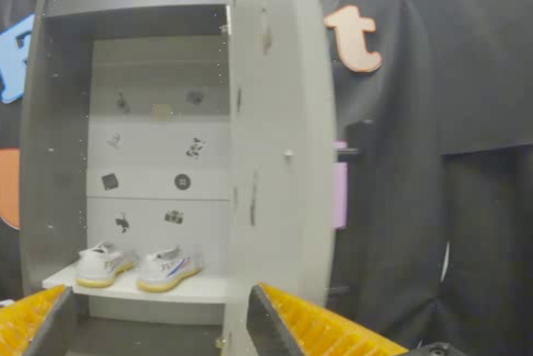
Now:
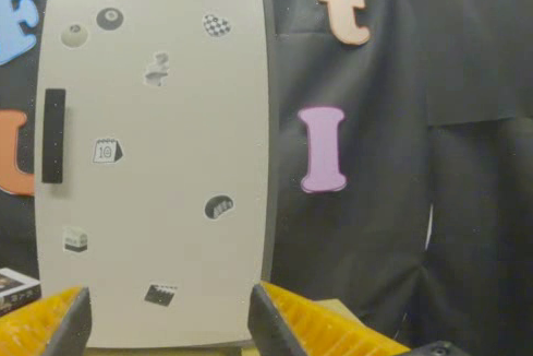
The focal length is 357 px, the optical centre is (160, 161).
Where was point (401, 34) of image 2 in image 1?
[414, 57]
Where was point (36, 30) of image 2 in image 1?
[32, 64]
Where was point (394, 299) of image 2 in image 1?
[406, 332]
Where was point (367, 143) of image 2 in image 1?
[381, 176]
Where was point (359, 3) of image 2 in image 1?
[369, 26]
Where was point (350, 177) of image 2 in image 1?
[363, 212]
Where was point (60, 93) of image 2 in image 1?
moved
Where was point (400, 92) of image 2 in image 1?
[415, 119]
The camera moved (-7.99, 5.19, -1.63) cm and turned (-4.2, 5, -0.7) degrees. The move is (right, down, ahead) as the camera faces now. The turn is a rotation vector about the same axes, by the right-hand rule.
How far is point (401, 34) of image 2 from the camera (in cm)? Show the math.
Same point in image 1: (414, 57)
Lens distortion: too large to triangulate
Depth: about 95.3 cm
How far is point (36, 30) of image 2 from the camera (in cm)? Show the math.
Same point in image 1: (32, 64)
Lens distortion: too large to triangulate
Depth: about 108.7 cm
